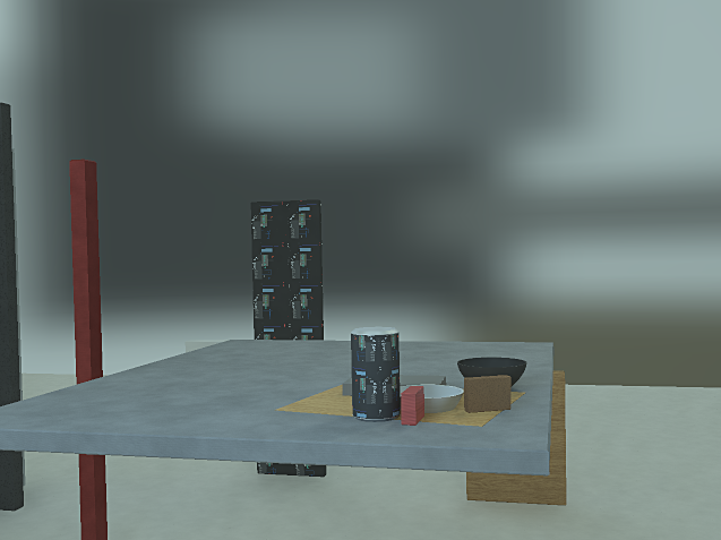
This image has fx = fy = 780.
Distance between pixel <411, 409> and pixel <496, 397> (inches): 6 in
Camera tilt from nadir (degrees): 88°
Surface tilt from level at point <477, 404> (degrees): 90°
